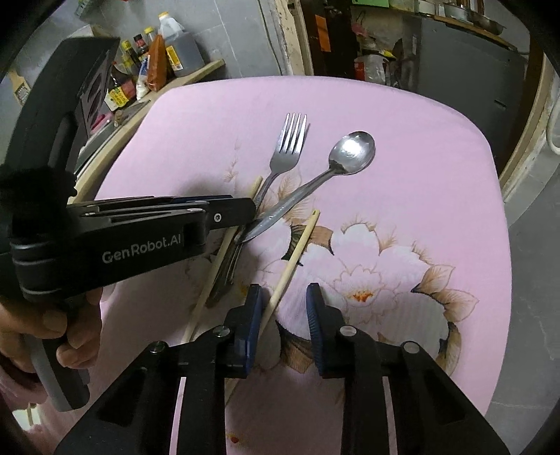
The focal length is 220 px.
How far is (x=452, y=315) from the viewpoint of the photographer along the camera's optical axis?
0.090 m

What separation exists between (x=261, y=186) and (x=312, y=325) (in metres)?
0.117

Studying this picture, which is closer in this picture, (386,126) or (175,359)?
(175,359)

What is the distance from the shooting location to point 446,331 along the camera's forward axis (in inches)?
3.40

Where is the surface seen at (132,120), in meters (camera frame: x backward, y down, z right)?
(-0.383, -0.292, -0.375)

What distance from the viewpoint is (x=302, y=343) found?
0.106 m

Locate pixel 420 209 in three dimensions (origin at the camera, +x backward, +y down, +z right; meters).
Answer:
(-0.128, -0.019, 0.098)

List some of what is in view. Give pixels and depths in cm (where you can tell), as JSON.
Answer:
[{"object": "steel spoon", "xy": [350, 154], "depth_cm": 16.0}, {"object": "jug", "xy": [174, 46]}, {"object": "steel fork", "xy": [287, 154], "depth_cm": 18.2}]

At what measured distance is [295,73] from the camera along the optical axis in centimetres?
47.7

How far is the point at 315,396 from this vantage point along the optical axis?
88 mm

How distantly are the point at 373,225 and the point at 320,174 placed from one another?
0.199 ft

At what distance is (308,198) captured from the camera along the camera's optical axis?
15.5cm

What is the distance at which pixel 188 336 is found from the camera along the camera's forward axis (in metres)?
0.119

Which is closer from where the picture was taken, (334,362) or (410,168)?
(334,362)

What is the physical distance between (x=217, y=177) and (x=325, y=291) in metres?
0.139

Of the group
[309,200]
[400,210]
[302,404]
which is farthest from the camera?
[309,200]

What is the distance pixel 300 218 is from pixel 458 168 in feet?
0.489

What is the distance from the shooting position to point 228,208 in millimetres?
131
